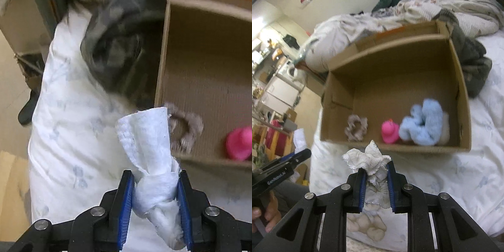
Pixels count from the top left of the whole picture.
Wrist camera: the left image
Measured from the camera, the knotted white cloth seen at 150,150 is 104 millimeters away.
The actual distance between the spot at 176,203 and the knotted white cloth seen at 150,150 is close to 34 millimeters.
The cardboard box seen at 248,65 sits 267 millimeters from the camera.
